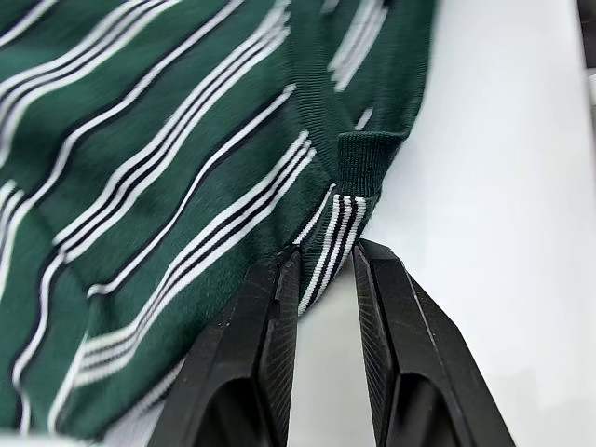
(1) For this image, determine the depth of the point at (155, 21). I need it in mm. Use a full sentence.
Solution: In this image, the depth of the point at (155, 21) is roughly 128 millimetres.
(2) For this image, determine the depth of the point at (279, 150). I need it in mm. Use a full sentence.
Solution: In this image, the depth of the point at (279, 150) is roughly 111 millimetres.
(3) For this image, determine the depth of the point at (341, 72). I need it in mm. Use a full sentence.
Solution: In this image, the depth of the point at (341, 72) is roughly 118 millimetres.
(4) For this image, determine the depth of the point at (14, 385). I need it in mm. Use a full sentence.
Solution: In this image, the depth of the point at (14, 385) is roughly 123 millimetres.
